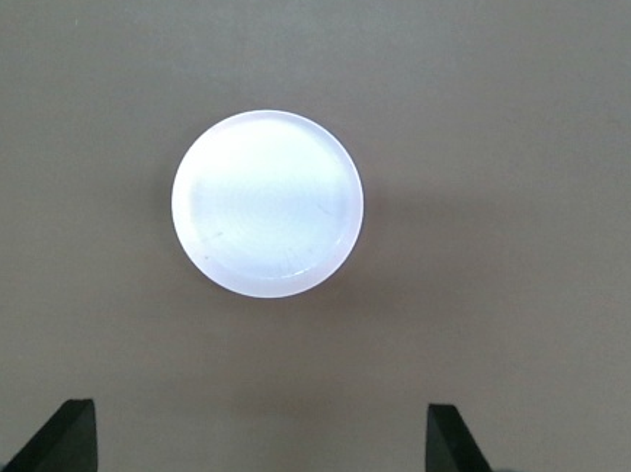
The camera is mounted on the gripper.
* **closer one (pixel [557, 57], pixel [495, 405]):** Pixel [557, 57].
* **3D distance between pixel [583, 339] and pixel [495, 405]:** 118 mm.
* **sensor-to-pixel [583, 466] distance:** 641 mm.
* **real distance pixel [481, 465] to pixel [105, 357]:** 548 mm.
